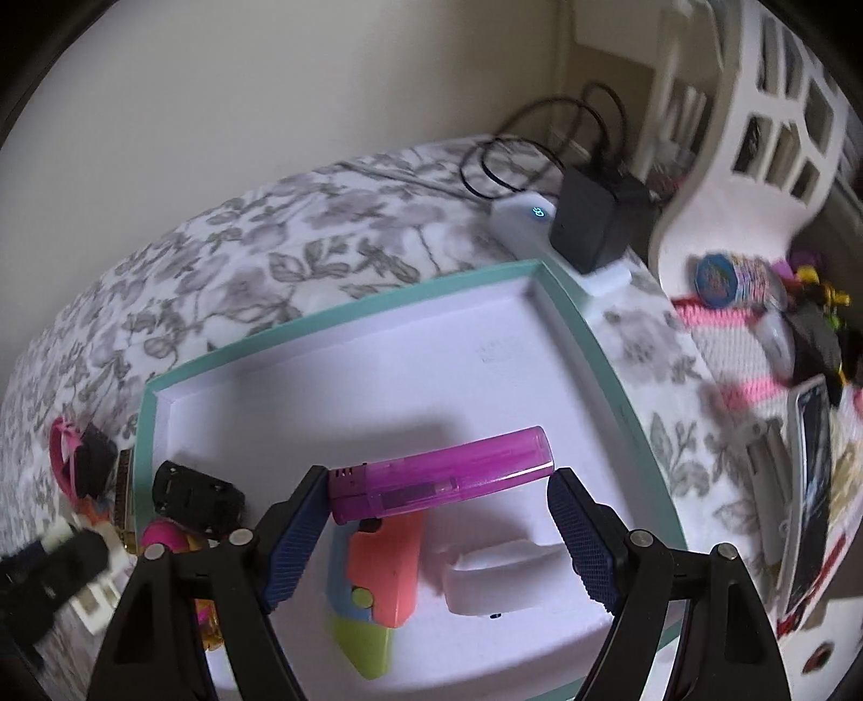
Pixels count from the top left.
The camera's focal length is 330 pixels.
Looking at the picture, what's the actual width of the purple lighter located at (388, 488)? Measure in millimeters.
About 19 millimetres.
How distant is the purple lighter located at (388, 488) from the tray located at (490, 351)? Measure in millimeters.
About 118 millimetres.
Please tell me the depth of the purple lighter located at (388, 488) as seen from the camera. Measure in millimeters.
About 108 millimetres.
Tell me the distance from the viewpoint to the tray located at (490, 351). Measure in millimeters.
About 201 millimetres.
